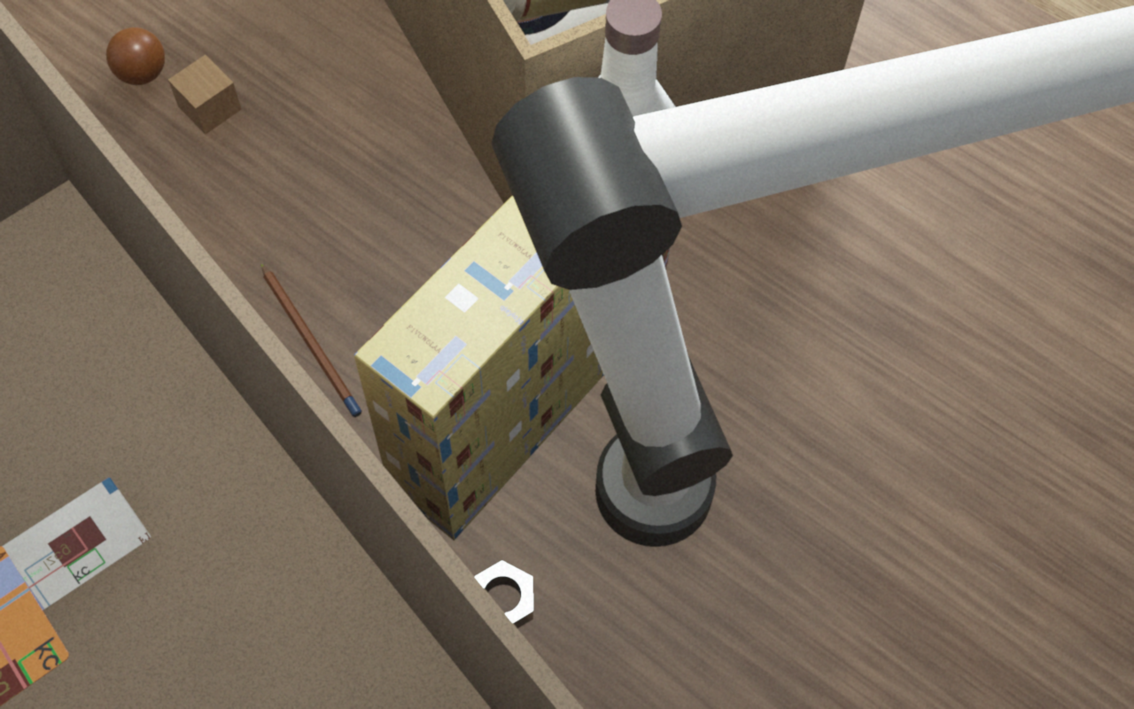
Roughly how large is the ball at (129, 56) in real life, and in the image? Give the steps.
True size ≈ 4.1 cm
Endpoints: (106, 56), (164, 56)
Size in pixels = 164 - 106 = 58 px
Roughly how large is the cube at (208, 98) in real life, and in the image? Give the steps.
True size ≈ 4.6 cm
Endpoints: (187, 67), (223, 120)
Size in pixels = sqrt((223 - 187)^2 + (120 - 67)^2) = 64 px
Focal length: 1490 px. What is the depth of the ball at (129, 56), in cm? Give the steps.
Depth = focal length * true size / size in pixels = 1490 * 4.1 / 58 = 105.3 cm
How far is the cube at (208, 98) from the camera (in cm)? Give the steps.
Depth = focal length * true size / size in pixels = 1490 * 4.6 / 64 = 107.1 cm
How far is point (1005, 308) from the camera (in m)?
1.068
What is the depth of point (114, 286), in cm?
106.2
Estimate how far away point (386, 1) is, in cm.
117.4
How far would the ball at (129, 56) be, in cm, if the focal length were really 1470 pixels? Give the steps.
Depth = focal length * true size / size in pixels = 1470 * 4.1 / 58 = 103.9 cm
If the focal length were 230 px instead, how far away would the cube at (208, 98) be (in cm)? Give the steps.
Depth = focal length * true size / size in pixels = 230 * 4.6 / 64 = 16.5 cm
